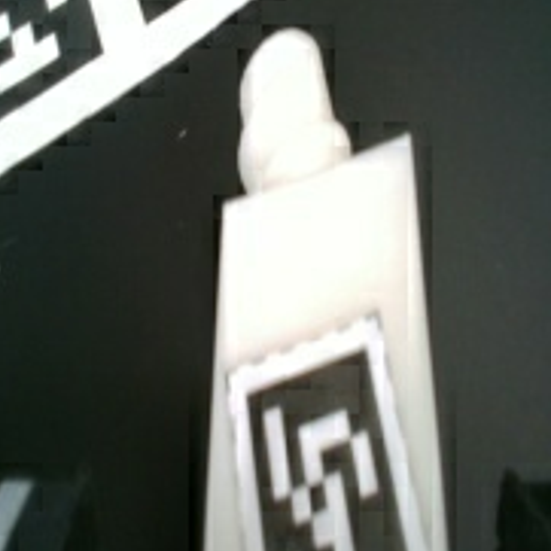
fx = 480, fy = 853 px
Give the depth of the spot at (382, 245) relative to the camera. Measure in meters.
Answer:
0.081
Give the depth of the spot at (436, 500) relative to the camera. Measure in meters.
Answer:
0.069
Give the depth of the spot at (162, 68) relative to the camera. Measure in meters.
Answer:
0.142
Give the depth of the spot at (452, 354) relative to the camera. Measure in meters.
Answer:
0.115
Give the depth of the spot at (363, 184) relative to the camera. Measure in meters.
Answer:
0.084
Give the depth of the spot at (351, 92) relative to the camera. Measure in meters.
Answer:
0.138
